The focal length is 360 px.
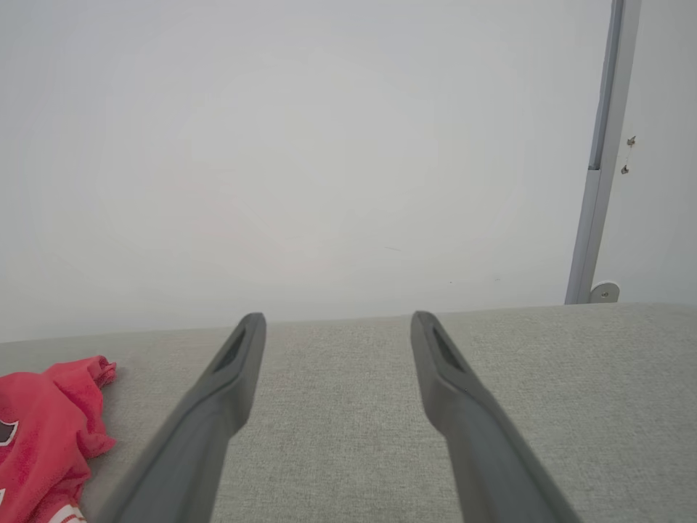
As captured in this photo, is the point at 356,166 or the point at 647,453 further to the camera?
the point at 356,166

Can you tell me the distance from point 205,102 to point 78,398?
360 mm

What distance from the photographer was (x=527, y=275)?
0.54 meters

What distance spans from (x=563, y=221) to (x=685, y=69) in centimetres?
24.3

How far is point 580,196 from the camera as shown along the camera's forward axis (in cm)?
48.2

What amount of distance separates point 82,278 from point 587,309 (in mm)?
720

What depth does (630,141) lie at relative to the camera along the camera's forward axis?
1.661 feet

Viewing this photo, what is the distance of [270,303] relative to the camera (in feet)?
1.91

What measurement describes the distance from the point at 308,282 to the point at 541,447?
0.38m

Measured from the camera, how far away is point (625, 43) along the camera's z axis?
450mm

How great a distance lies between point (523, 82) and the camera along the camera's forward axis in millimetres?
427

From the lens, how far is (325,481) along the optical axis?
0.23 meters

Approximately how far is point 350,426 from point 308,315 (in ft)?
1.08

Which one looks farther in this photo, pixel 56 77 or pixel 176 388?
pixel 56 77

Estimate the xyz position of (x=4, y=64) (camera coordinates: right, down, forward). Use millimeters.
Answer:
(-453, -261, 435)

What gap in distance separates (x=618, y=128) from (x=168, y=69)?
598 mm

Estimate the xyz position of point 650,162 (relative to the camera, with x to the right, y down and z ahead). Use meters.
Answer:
(0.424, -0.140, 0.518)

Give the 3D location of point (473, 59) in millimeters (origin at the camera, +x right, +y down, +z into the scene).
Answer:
(144, -232, 419)

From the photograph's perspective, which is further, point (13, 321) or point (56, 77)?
point (13, 321)

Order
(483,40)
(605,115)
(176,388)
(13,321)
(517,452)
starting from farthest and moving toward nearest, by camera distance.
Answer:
(13,321)
(605,115)
(483,40)
(176,388)
(517,452)

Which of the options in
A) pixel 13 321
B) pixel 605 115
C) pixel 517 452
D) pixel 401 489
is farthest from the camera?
pixel 13 321

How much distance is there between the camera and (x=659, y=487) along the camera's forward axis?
20.7cm

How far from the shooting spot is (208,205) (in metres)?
0.51
